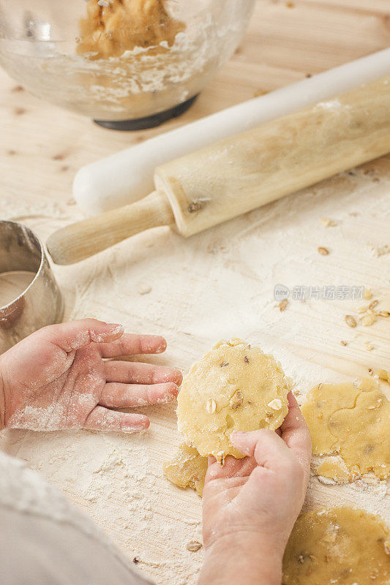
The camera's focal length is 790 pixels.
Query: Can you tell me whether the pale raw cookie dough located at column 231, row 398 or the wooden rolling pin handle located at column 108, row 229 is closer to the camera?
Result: It's the pale raw cookie dough.
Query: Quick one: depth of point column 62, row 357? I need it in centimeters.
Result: Depth: 53.1cm.
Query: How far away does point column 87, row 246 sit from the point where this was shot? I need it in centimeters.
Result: Maybe 60.6cm.
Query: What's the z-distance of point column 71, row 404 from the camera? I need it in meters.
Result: Close to 0.532m.
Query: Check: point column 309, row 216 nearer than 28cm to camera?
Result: no
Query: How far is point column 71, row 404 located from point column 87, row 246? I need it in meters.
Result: Straight line: 0.133m.
